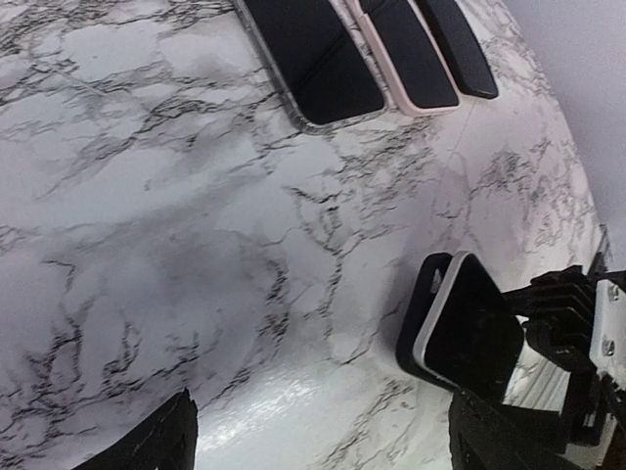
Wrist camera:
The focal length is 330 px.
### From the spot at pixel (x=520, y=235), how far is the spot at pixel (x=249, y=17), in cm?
30.2

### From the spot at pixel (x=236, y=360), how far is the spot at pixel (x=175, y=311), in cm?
3.7

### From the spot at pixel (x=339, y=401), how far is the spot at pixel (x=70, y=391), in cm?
13.8

